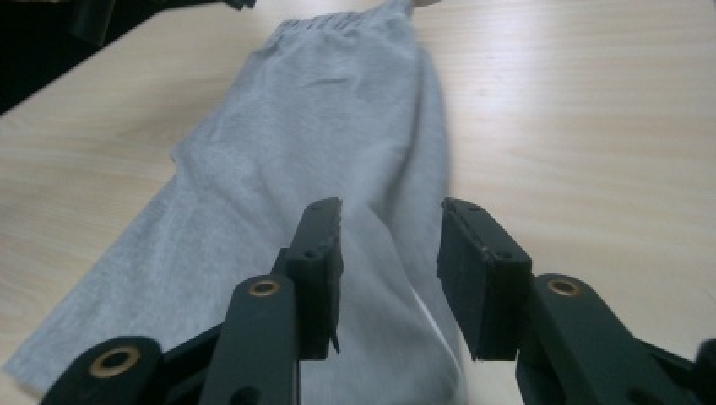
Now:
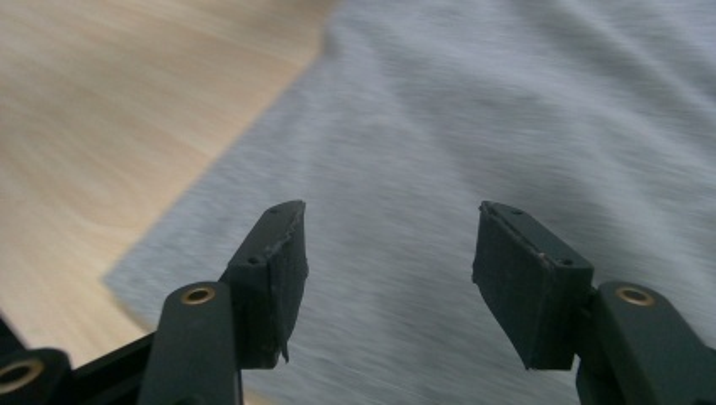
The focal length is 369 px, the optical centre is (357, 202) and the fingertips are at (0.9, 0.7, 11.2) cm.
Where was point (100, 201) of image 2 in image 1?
[10, 316]
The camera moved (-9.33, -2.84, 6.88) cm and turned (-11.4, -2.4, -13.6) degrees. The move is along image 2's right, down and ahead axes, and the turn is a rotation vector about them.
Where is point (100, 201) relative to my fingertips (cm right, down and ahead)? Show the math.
Match in image 1: (10, 316)
Lens distortion: small
Corrected for the turn = (10, 316) rotated by (11.4, 2.4, 13.6) degrees = (36, 160)
Parallax in x = 36 - 100 = -64 px
Pixels from centre = 36 - 357 = -321 px
Depth = (focal length × move right - pixels from centre × move ahead) / parallax = (369 × (-9.33) - (-321) × 6.88) / (-64) = (-3442.77 - (-2208.48)) / (-64) = -1234.29 / (-64) = 19.3 cm
Right of the camera = (x - centre x) × depth / focal length = (100 - 357) × 19.3 / 369 = -13.4 cm
Down from the camera = (y - centre y) × depth / focal length = (201 - 202) × 19.3 / 369 = -0.1 cm
Offset = (right, down, depth) - fingertips = (-13.4, -0.1, 19.3) - (0.9, 0.7, 11.2) = (-14.3, -0.8, 8.1) cm
If I closed now, would that point be between the fingertips? no
